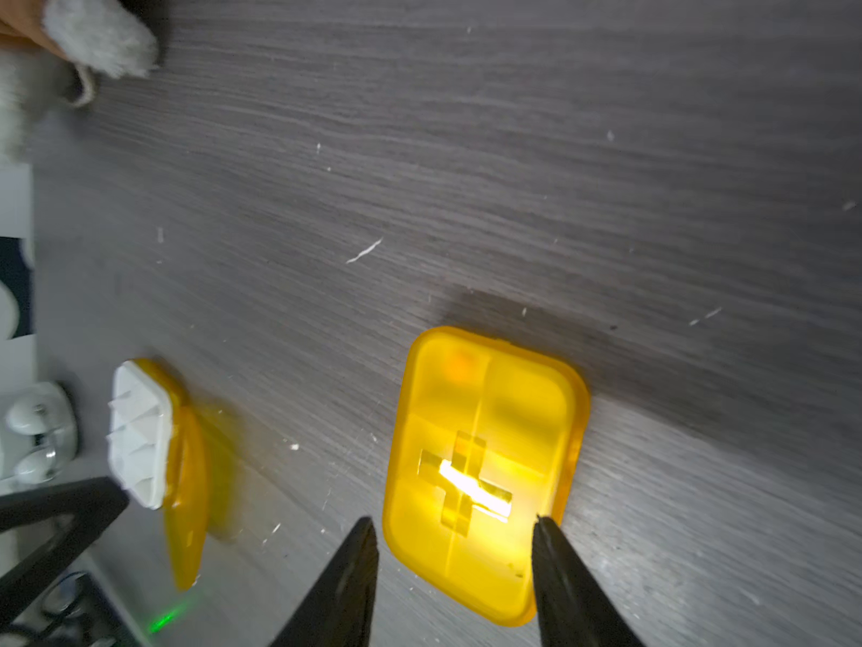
to reach the lid at (495, 405) the gripper should move how much each direction in its frame
I need it in millimeters.
10 to the right, 7 up, 40 forward

